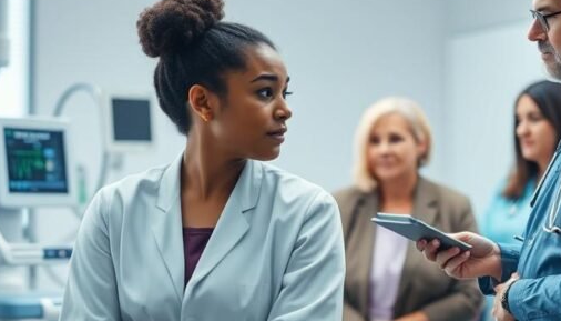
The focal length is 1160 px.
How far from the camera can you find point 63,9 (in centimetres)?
561

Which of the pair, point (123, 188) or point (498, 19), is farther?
point (498, 19)

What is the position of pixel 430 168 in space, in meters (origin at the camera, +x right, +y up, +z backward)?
(0.82, -0.04, -6.36)

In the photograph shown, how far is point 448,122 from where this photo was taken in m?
6.44

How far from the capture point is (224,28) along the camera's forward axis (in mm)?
2306

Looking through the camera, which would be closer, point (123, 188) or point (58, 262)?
point (123, 188)

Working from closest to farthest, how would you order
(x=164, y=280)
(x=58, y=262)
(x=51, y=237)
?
(x=164, y=280), (x=58, y=262), (x=51, y=237)

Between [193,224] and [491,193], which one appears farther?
[491,193]

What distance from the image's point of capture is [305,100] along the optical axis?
20.1 ft

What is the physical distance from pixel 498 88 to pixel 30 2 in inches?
92.9

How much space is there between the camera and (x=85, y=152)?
562 cm

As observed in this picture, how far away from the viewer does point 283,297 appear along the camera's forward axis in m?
2.14

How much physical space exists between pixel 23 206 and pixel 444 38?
321 cm

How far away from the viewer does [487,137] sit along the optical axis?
6.04 m

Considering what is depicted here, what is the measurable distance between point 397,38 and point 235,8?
0.98 m

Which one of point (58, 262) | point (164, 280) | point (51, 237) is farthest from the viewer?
point (51, 237)

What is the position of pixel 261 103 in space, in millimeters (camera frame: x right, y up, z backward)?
(-37, 109, -2256)

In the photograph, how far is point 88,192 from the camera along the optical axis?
16.1ft

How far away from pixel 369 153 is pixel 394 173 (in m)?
0.13

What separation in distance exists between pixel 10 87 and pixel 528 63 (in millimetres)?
2500

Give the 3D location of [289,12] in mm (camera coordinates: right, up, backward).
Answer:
(50, 773, -6094)

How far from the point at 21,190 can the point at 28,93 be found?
1.67m

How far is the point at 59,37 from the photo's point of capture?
5.59 meters
